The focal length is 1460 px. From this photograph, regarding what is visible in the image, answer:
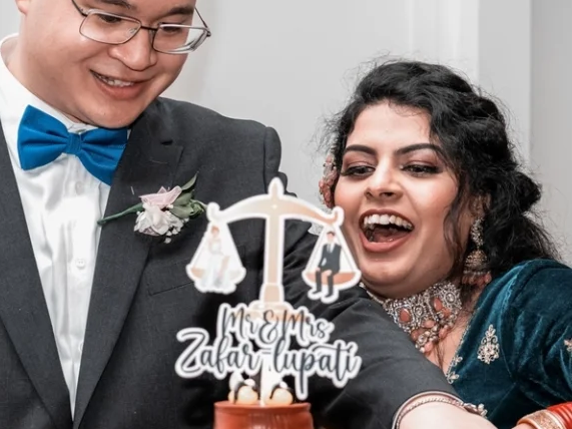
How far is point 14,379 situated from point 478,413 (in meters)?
0.68

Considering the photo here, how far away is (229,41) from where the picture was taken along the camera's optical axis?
3303 mm

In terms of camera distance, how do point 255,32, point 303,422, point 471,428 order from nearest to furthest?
point 303,422, point 471,428, point 255,32

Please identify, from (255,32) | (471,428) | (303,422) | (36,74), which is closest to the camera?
(303,422)

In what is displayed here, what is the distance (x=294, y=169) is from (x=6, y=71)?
4.32 feet

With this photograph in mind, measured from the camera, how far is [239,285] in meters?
2.17

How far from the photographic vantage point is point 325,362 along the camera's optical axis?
59.1 inches

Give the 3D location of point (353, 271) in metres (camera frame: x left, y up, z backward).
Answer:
(-0.07, -0.06, -1.51)

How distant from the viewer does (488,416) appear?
2111mm

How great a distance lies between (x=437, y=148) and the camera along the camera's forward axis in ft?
7.70

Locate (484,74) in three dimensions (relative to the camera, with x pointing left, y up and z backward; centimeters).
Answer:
(-45, 31, -333)

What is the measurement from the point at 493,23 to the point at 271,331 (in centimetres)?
203

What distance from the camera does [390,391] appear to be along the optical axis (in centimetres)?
181

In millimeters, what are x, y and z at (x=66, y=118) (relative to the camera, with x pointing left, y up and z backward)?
(312, 135, -2093)

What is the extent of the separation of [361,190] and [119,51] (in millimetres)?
571

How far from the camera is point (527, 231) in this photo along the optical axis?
2356 millimetres

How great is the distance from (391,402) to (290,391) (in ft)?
1.00

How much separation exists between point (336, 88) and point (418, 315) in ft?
3.76

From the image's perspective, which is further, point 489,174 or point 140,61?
point 489,174

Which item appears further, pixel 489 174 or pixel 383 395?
pixel 489 174

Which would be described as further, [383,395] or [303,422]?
[383,395]

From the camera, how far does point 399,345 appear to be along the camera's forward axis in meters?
1.88

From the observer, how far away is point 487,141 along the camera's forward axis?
7.78ft
